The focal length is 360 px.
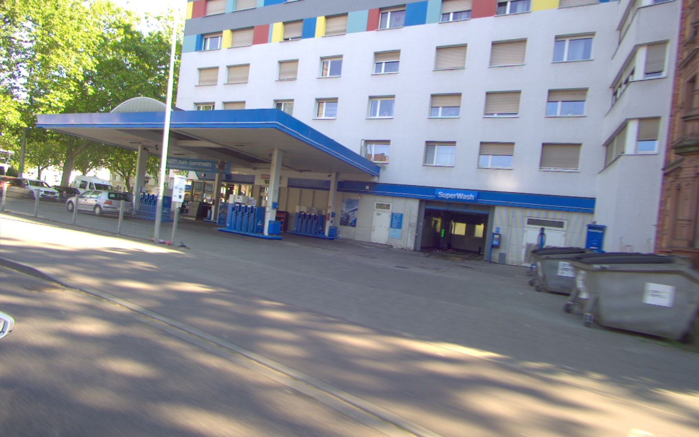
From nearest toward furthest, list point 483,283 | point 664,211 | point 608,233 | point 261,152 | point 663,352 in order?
point 663,352, point 483,283, point 664,211, point 608,233, point 261,152

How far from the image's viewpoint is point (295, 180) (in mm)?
25731

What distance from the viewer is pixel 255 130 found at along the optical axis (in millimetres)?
14266

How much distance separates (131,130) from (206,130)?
5606 mm

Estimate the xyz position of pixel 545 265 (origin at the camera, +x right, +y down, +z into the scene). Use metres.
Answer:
(5.97, 1.10, 11.04)

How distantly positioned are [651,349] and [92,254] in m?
10.7

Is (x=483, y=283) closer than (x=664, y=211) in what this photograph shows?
Yes

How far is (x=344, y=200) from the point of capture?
2422cm

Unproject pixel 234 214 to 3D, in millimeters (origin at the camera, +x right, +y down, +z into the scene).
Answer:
(-6059, -684, 18687)

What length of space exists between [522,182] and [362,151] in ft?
30.0

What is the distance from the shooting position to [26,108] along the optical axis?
3209 centimetres

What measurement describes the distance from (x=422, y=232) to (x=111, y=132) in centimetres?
1823

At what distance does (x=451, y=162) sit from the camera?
2174 cm

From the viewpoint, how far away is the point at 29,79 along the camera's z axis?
31.6 m

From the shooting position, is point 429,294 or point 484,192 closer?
point 429,294

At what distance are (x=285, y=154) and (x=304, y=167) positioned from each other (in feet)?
12.7

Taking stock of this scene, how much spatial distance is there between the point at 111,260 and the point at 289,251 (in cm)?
706

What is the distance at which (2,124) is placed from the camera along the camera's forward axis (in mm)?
32461

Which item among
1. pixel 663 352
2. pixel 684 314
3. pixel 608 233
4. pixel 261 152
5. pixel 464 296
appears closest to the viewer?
pixel 663 352

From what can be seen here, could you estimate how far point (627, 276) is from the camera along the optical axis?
6.27 meters

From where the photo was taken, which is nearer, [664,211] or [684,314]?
[684,314]

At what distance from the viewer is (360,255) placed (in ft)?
53.4

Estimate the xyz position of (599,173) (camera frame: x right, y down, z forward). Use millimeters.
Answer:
(12590, -2693, 18216)
